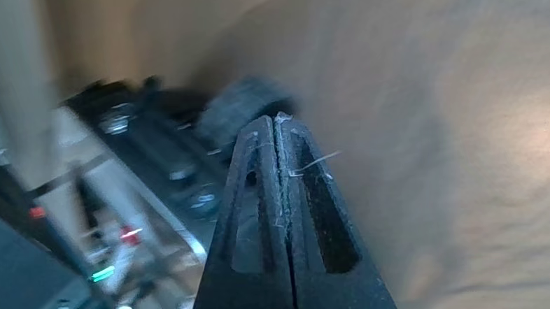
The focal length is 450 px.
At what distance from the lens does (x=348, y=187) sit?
572mm

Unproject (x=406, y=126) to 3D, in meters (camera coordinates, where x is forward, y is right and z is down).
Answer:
(0.469, 0.132, -0.028)

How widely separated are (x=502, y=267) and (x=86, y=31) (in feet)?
2.798

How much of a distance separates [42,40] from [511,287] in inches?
37.64

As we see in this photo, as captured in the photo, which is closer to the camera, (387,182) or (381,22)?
(381,22)

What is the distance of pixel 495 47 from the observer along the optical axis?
376 mm

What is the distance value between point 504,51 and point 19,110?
1021 millimetres

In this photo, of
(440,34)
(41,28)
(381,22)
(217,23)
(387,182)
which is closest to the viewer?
(440,34)

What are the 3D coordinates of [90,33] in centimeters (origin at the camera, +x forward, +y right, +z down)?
(90.3, -38.6, -25.2)

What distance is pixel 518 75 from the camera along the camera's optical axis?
37.3 cm

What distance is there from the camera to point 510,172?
414 mm

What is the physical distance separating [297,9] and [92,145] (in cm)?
27.0

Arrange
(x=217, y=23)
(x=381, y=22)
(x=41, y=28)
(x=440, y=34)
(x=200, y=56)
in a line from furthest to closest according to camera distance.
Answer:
(x=41, y=28)
(x=200, y=56)
(x=217, y=23)
(x=381, y=22)
(x=440, y=34)

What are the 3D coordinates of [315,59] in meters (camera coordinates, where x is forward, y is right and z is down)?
(0.513, 0.044, -0.107)

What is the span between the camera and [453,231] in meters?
0.485

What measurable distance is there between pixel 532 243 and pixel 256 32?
372 mm

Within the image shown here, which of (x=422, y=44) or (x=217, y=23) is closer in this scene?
(x=422, y=44)

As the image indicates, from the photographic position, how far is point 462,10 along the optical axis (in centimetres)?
38.0

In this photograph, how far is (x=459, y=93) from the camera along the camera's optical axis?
0.414 meters

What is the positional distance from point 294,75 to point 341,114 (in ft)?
0.252

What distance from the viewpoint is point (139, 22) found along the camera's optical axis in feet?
2.452

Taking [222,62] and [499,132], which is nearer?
[499,132]

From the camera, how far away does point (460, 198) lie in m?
0.463
